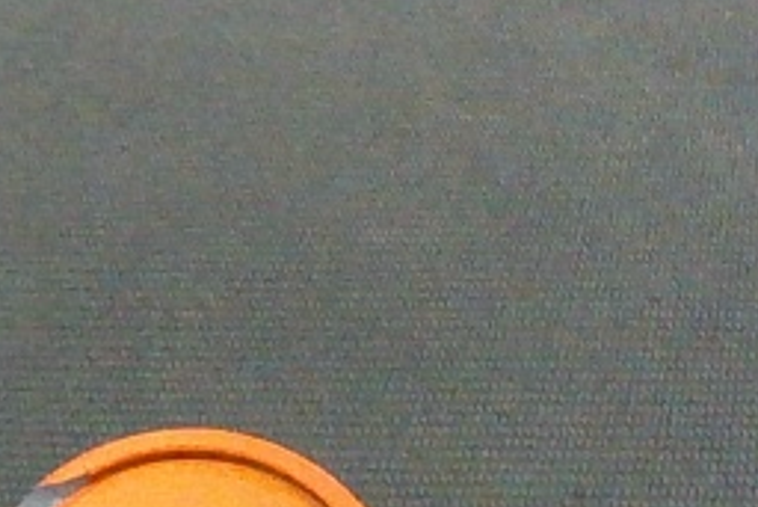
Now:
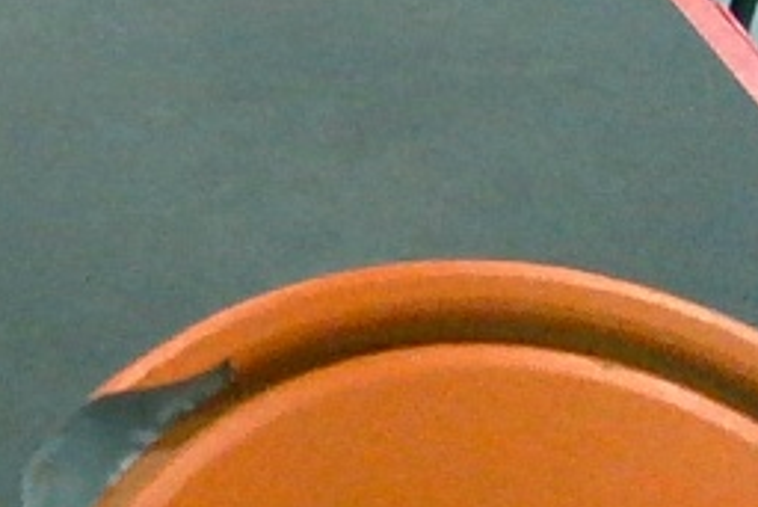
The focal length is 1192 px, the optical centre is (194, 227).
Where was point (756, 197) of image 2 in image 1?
out of view
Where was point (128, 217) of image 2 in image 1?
[408, 18]
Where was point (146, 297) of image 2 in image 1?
[499, 201]
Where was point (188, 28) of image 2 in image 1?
out of view
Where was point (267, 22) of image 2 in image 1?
out of view
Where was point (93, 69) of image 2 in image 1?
out of view
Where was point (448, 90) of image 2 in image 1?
out of view
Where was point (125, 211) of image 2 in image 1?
[398, 5]
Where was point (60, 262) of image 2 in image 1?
[313, 124]
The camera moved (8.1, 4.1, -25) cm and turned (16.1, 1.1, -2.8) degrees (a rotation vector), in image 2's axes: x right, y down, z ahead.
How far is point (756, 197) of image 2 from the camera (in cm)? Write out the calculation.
Same point in image 1: out of view, so can't triangulate
Depth: about 59.7 cm
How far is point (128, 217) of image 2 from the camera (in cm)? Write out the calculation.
Same point in image 1: (408, 18)
Lens distortion: small
With the camera's turn undone = (408, 18) rotated by (-16.1, -1.1, 2.8) degrees = (384, 366)
Shift in x = 384 - 128 = 256 px
Pixels from centre = 384 - 194 = 190 px
Depth = (focal length * move right - pixels from centre * move ahead) / shift = (1192 * 8.1 - 190 * (-25)) / 256 = (9655.2 - (-4750)) / 256 = 14405.2 / 256 = 56.3 cm
